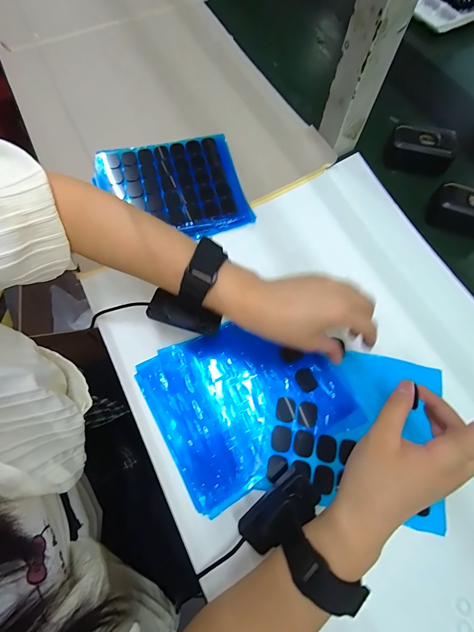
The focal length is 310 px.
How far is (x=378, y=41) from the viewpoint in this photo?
296 millimetres

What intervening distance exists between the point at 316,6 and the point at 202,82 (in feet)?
1.519

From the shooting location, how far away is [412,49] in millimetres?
579

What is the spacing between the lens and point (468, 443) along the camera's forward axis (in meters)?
0.187

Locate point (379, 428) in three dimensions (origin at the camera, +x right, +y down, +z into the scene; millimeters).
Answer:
(101, 79, 218)

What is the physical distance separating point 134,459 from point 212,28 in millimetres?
771

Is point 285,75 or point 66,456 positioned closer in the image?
point 66,456

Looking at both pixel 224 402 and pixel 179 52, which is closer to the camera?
pixel 224 402

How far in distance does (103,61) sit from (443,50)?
638 mm

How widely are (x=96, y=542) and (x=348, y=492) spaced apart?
0.886ft

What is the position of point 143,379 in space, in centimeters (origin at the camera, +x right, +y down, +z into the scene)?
(-9.7, 6.6, 32.3)

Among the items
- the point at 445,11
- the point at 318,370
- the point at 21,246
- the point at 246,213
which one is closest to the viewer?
the point at 21,246

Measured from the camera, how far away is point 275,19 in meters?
0.844

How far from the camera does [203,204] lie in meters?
0.399

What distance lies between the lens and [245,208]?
0.395 metres

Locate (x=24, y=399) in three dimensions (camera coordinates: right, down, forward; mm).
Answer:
(-156, 61, 227)

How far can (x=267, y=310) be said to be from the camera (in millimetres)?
246

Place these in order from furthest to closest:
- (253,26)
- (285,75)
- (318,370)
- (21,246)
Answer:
(285,75), (253,26), (318,370), (21,246)

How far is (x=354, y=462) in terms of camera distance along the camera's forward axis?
218 millimetres

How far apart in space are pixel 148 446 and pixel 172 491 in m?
0.052

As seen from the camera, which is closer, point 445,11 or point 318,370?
point 318,370

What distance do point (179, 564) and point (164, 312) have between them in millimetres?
272

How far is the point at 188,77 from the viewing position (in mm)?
664
